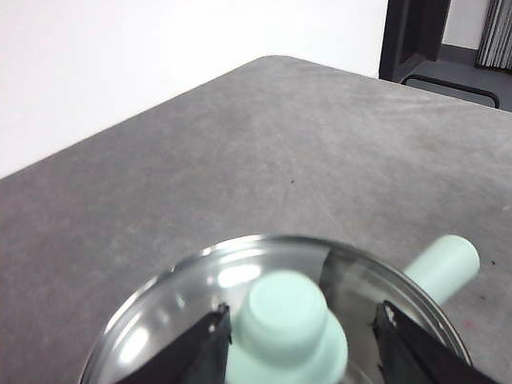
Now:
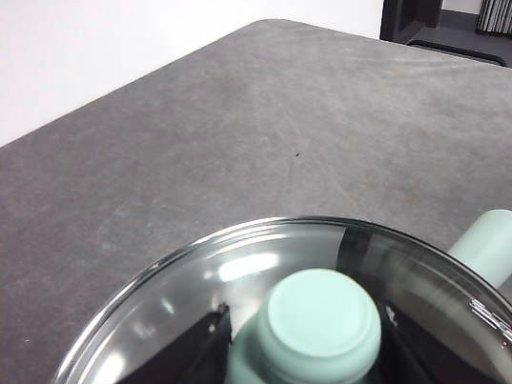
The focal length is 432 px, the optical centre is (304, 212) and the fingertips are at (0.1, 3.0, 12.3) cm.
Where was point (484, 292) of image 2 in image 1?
[423, 300]
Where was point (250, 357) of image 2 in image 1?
[240, 340]
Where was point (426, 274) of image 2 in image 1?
[383, 286]
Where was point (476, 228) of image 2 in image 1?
[429, 250]
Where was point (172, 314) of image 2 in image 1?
[180, 311]
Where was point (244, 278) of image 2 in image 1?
[238, 286]
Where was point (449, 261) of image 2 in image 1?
[398, 275]
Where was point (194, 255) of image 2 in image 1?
[198, 265]
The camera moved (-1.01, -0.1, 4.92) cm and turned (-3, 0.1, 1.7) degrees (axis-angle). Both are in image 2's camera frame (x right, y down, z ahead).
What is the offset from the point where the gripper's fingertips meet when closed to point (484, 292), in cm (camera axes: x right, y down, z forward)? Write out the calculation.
Match in image 1: (423, 300)
Lens distortion: small
Corrected for the turn = (423, 300) rotated by (3, -0.1, -1.7) degrees = (423, 273)
Parallax in x = 423 - 484 = -61 px
Pixels from centre = 423 - 304 = 119 px
Depth = (focal length · move right - pixels from centre · move ahead) / parallax = (432 · (-1.01) - 119 · 4.92) / (-61) = (-436.32 - 585.48) / (-61) = -1021.8 / (-61) = 16.8 cm
Right of the camera = (x - centre x) · depth / focal length = (484 - 304) · 16.8 / 432 = 7.0 cm
Down from the camera = (y - centre y) · depth / focal length = (292 - 212) · 16.8 / 432 = 3.1 cm
Offset = (right, down, depth) - fingertips = (7.0, 3.1, 16.8) - (0.1, 3.0, 12.3) = (6.9, 0.1, 4.5) cm
Would closing now pinch that exact spot? no
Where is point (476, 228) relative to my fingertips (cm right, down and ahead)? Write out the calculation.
Match in image 1: (429, 250)
Lens distortion: small
Corrected for the turn = (429, 250) rotated by (3, -0.1, -1.7) degrees = (429, 224)
Parallax in x = 429 - 476 = -47 px
Pixels from centre = 429 - 304 = 125 px
Depth = (focal length · move right - pixels from centre · move ahead) / parallax = (432 · (-1.01) - 125 · 4.92) / (-47) = (-436.32 - 615) / (-47) = -1051.32 / (-47) = 22.4 cm
Right of the camera = (x - centre x) · depth / focal length = (476 - 304) · 22.4 / 432 = 8.9 cm
Down from the camera = (y - centre y) · depth / focal length = (228 - 212) · 22.4 / 432 = 0.8 cm
Offset = (right, down, depth) - fingertips = (8.9, 0.8, 22.4) - (0.1, 3.0, 12.3) = (8.8, -2.2, 10.1) cm
Would closing now pinch that exact spot? no
